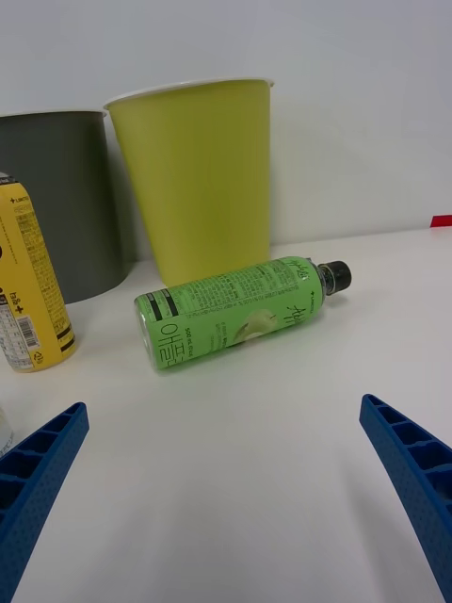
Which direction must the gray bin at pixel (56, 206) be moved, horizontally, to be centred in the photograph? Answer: right
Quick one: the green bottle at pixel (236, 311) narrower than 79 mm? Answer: yes
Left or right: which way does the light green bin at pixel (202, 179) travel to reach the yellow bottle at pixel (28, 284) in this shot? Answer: left
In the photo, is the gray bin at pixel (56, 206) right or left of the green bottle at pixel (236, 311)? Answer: left
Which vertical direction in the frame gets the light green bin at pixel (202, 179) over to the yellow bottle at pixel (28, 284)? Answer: down
